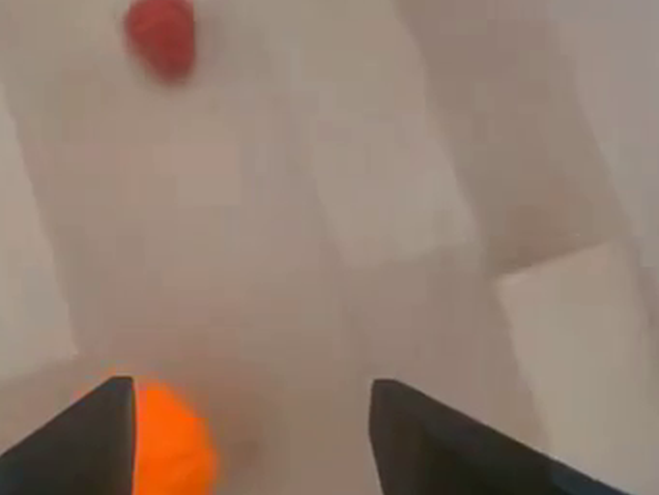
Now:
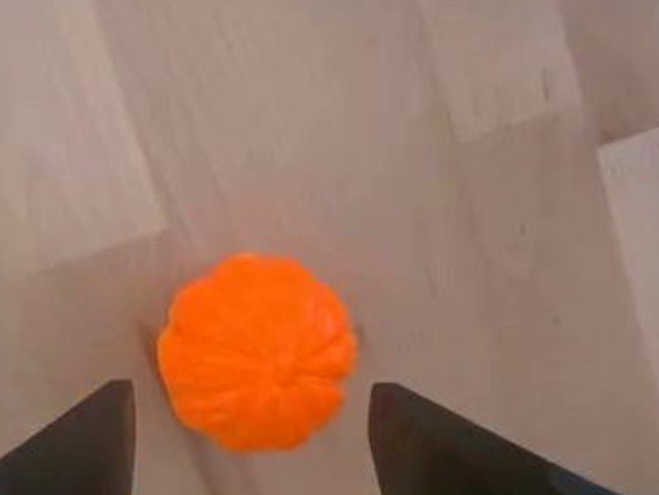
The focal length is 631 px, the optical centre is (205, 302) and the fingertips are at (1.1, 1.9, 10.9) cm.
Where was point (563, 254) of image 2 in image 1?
[460, 376]
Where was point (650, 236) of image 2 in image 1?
[559, 359]
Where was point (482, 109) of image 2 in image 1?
[372, 247]
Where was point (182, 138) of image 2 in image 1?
[95, 282]
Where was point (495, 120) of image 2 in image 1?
[386, 257]
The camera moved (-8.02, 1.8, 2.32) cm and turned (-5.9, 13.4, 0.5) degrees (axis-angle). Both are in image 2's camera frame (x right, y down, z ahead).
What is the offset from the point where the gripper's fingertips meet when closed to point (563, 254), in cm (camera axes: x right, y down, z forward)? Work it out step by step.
In image 1: (460, 376)
Lens distortion: small
Without the rotation = (460, 376) rotated by (5.9, -13.4, -0.5) degrees = (300, 306)
Parallax in x = 300 - 563 = -263 px
Pixels from centre = 300 - 205 = 95 px
Depth = (focal length * move right - pixels from centre * move ahead) / parallax = (631 * (-8.02) - 95 * 2.32) / (-263) = (-5060.62 - 220.4) / (-263) = -5281.02 / (-263) = 20.1 cm
Right of the camera = (x - centre x) * depth / focal length = (563 - 205) * 20.1 / 631 = 11.4 cm
Down from the camera = (y - centre y) * depth / focal length = (254 - 302) * 20.1 / 631 = -1.5 cm
Offset = (right, down, depth) - fingertips = (11.4, -1.5, 20.1) - (1.1, 1.9, 10.9) = (10.3, -3.4, 9.2) cm
Between the fingers? no
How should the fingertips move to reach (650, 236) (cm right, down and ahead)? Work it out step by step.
In image 1: (559, 359)
Lens distortion: small
Without the rotation = (559, 359) rotated by (5.9, -13.4, -0.5) degrees = (384, 289)
Parallax in x = 384 - 650 = -266 px
Pixels from centre = 384 - 205 = 179 px
Depth = (focal length * move right - pixels from centre * move ahead) / parallax = (631 * (-8.02) - 179 * 2.32) / (-266) = (-5060.62 - 415.28) / (-266) = -5475.9 / (-266) = 20.6 cm
Right of the camera ~ 14.7 cm
Down from the camera ~ -2.2 cm
Offset = (right, down, depth) - fingertips = (14.7, -2.2, 20.6) - (1.1, 1.9, 10.9) = (13.6, -4.1, 9.7) cm
Between the fingers? no
